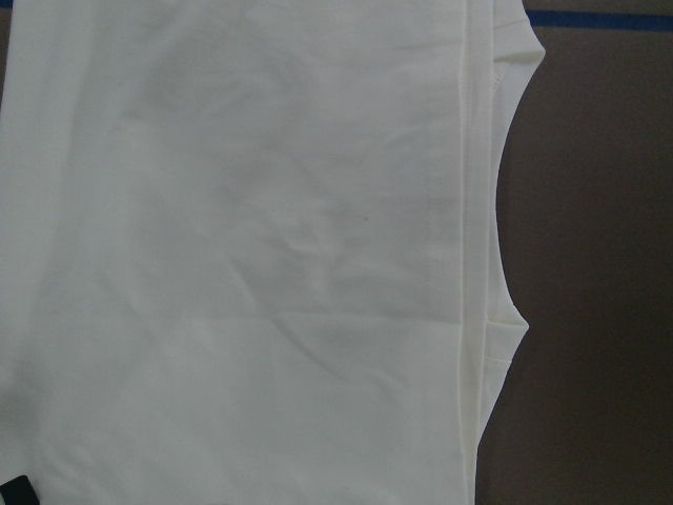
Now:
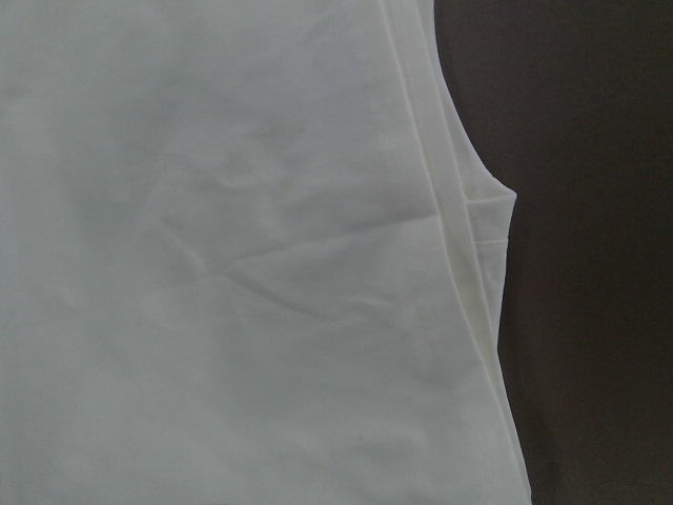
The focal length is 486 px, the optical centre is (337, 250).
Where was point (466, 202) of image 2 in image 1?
[486, 321]
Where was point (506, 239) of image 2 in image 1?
[511, 360]
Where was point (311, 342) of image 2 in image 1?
[326, 398]
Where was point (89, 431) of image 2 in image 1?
[120, 417]
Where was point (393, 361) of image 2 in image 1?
[390, 434]
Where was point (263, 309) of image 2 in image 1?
[293, 359]
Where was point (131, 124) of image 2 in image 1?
[227, 172]
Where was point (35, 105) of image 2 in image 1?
[149, 131]
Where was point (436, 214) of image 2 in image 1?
[460, 323]
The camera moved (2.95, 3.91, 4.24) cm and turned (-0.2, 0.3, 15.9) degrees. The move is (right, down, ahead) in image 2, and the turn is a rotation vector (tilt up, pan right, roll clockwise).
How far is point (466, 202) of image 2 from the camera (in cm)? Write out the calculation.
Match in image 1: (486, 321)
Lens distortion: small
Corrected for the turn = (486, 321) rotated by (0.2, -0.3, -15.9) degrees = (497, 276)
Disparity in y = 276 - 202 = 74 px
Pixels from centre = 276 - 250 = 26 px
Depth = (focal length * move down - pixels from centre * move ahead) / disparity = (486 * 3.91 - 26 * 4.24) / 74 = (1900.26 - 110.24) / 74 = 1790.02 / 74 = 24.2 cm
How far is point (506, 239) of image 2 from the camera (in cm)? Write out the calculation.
Match in image 1: (511, 360)
Lens distortion: small
Corrected for the turn = (511, 360) rotated by (0.2, -0.3, -15.9) degrees = (531, 307)
Disparity in y = 307 - 239 = 68 px
Pixels from centre = 307 - 250 = 57 px
Depth = (focal length * move down - pixels from centre * move ahead) / disparity = (486 * 3.91 - 57 * 4.24) / 68 = (1900.26 - 241.68) / 68 = 1658.58 / 68 = 24.4 cm
